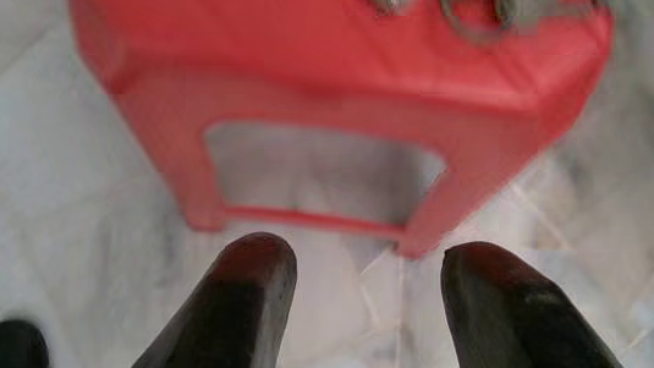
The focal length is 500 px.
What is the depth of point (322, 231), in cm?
66.0
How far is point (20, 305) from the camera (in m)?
0.622
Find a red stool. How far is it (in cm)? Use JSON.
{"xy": [202, 32], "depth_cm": 22.5}
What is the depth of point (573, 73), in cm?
23.7
